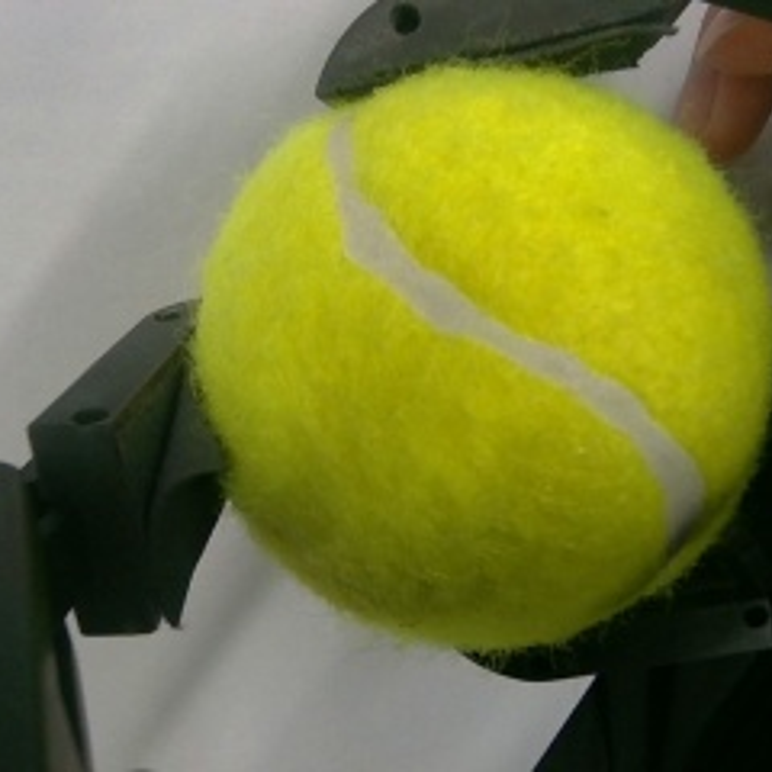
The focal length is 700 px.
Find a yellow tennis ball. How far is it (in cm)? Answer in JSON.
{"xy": [487, 352], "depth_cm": 7.1}
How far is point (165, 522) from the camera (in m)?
0.081
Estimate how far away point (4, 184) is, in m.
0.134
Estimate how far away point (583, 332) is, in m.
0.070
